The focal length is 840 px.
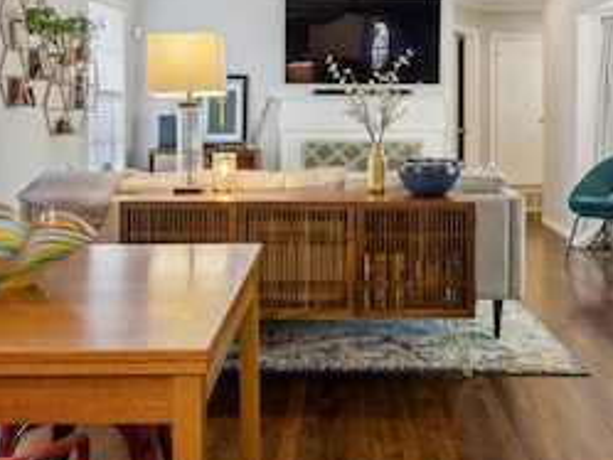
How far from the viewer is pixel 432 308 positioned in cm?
382

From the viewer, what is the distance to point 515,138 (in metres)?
9.70

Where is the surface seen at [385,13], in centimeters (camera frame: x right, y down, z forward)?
(75, -205, 772)

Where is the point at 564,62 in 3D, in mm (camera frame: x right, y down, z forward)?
(2498, -1613, 7848)

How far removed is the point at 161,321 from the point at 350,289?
228 cm

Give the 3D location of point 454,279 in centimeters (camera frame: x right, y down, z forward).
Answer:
(67, 21, 379)

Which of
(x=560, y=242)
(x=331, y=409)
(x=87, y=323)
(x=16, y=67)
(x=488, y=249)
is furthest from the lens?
(x=560, y=242)

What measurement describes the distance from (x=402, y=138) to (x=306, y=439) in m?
5.20

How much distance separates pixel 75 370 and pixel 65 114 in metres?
4.89

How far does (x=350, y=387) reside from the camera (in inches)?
146

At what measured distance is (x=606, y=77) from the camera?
7.23m

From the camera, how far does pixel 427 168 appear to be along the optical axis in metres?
3.77

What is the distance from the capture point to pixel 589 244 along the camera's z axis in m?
7.10

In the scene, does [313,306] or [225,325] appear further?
[313,306]

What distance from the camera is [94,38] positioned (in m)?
6.83

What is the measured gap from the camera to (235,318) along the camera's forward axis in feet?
5.81

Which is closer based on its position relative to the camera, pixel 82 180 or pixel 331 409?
pixel 331 409

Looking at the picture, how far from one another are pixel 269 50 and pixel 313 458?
5596mm

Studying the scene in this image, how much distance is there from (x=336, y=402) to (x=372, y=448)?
484 mm

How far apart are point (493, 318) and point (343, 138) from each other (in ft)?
12.4

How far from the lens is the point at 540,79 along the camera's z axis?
966 cm

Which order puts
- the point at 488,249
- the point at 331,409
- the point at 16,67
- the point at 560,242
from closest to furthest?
1. the point at 331,409
2. the point at 488,249
3. the point at 16,67
4. the point at 560,242

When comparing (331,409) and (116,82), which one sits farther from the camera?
(116,82)
